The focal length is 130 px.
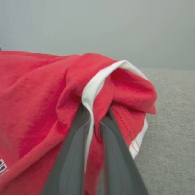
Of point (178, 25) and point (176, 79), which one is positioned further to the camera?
point (178, 25)

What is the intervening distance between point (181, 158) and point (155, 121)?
48mm

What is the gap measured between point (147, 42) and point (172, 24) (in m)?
0.09

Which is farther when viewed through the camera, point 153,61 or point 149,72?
point 153,61

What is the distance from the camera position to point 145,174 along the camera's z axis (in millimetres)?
130

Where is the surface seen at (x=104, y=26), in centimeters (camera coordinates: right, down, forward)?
(2.5, -26.8, 48.6)

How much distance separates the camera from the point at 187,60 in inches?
20.79

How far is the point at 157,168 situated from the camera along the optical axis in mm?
134

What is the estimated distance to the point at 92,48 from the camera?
55.2 centimetres

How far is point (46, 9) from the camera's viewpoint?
471 mm

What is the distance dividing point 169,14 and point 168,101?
388mm

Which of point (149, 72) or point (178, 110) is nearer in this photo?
point (178, 110)

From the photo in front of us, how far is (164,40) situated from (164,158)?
0.48 metres

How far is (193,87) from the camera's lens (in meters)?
0.23

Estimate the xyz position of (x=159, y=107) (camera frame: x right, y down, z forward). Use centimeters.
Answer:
(8.7, 1.3, 19.1)

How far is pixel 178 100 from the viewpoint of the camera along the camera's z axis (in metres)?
0.20

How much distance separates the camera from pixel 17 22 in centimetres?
52.0
